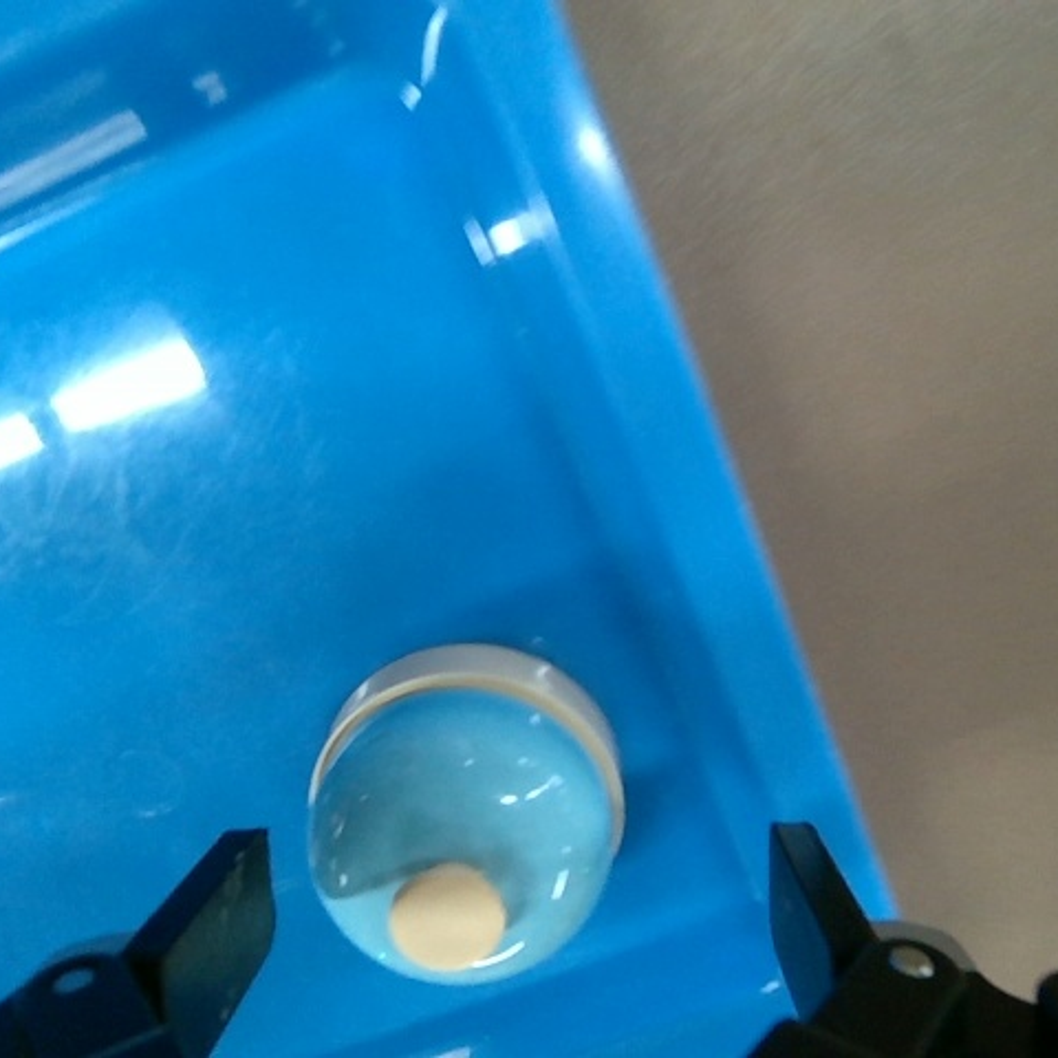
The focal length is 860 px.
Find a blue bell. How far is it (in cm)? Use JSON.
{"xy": [466, 805], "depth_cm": 14.3}
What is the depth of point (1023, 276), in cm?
16.1
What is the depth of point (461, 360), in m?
0.16
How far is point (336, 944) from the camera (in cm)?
20.0
